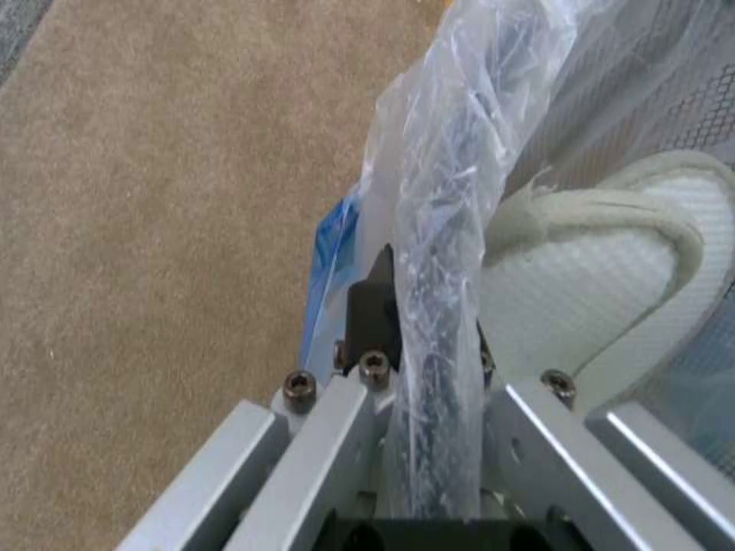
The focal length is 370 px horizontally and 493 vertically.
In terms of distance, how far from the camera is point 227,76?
53.6 cm

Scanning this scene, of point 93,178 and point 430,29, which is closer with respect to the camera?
point 93,178

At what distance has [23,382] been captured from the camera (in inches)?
14.31

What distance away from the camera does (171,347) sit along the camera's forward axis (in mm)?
409

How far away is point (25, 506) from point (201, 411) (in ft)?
0.511

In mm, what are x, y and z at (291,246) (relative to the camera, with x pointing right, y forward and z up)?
(-97, 485, 31)

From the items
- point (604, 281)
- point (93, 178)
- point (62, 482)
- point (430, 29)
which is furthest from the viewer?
point (430, 29)

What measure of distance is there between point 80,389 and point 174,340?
92mm

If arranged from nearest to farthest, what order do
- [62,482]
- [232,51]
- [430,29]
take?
1. [62,482]
2. [232,51]
3. [430,29]

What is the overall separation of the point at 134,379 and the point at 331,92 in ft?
1.317

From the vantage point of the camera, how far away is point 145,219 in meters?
0.443

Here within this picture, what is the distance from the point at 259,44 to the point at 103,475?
0.473m

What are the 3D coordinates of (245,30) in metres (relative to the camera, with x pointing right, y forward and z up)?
(-0.185, 0.570, 0.286)

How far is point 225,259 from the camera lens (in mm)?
456

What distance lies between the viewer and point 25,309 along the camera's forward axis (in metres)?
0.382

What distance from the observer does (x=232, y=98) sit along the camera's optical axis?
20.74 inches

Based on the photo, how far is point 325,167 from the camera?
53.7 cm

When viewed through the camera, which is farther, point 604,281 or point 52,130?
point 52,130

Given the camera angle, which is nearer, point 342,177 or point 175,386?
point 175,386

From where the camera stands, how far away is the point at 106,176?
44.4 cm

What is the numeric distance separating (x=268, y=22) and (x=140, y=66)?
19.5 cm

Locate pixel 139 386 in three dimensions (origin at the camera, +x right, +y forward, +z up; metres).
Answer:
(-0.238, 0.390, -0.086)

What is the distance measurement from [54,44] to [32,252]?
0.731 ft
